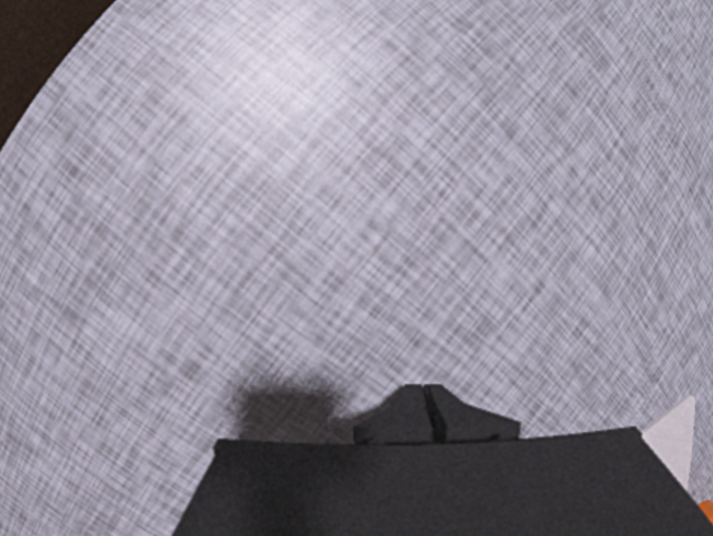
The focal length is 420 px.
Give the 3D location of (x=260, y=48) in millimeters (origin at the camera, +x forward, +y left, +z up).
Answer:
(139, 36, 81)

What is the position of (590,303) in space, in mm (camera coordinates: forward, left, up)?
(175, -110, -15)

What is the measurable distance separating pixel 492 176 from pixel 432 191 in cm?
2.7

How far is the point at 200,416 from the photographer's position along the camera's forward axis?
147 millimetres

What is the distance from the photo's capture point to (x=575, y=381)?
17.8 centimetres

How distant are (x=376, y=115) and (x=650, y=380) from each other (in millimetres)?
202

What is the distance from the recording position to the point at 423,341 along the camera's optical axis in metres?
0.161

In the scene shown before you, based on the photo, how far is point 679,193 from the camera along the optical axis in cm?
18.2

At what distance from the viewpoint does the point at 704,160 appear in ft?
0.608

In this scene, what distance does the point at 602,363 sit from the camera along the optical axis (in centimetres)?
18.1

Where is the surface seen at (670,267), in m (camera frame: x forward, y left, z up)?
(0.185, -0.171, 0.004)

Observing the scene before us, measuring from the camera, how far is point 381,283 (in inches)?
6.12

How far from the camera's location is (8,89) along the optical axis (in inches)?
6.33

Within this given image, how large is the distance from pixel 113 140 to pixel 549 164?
174mm

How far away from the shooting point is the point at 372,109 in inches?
5.85
